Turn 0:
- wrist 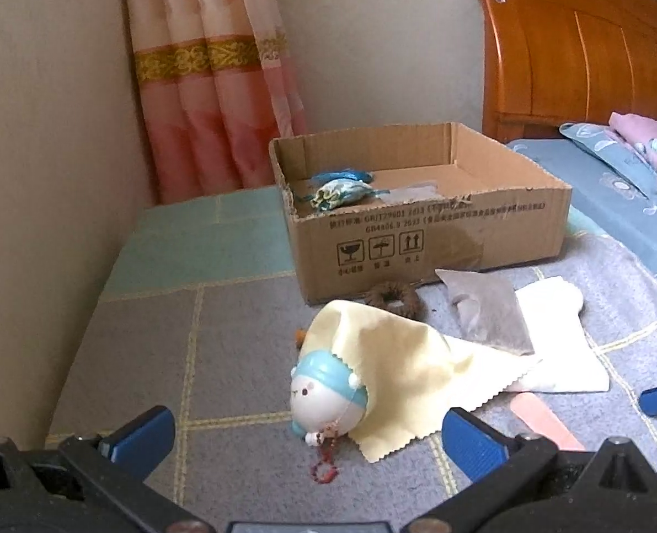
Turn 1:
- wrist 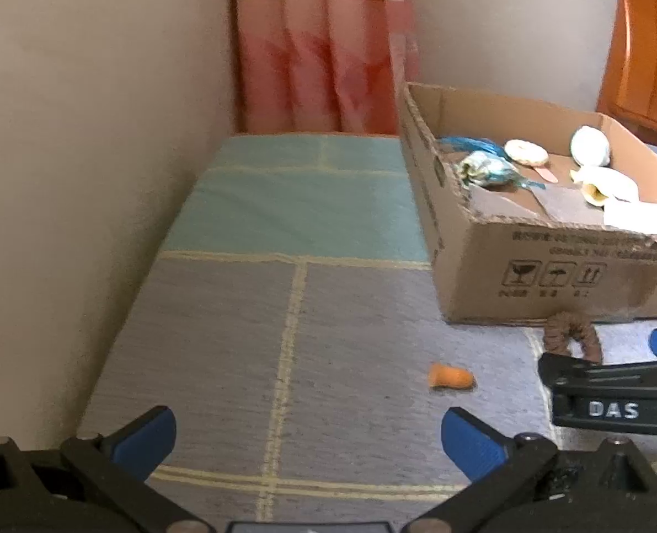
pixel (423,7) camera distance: 0.88 meters
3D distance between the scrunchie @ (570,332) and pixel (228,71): 0.57 meters
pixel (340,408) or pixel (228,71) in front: Pixel (340,408)
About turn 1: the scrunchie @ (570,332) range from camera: 0.22 meters
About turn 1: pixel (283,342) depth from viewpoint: 0.22 meters
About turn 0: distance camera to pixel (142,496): 0.06 meters
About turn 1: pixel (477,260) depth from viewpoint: 0.20 meters
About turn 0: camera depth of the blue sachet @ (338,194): 0.42 meters
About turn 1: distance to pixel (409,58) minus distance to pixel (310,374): 0.53 meters
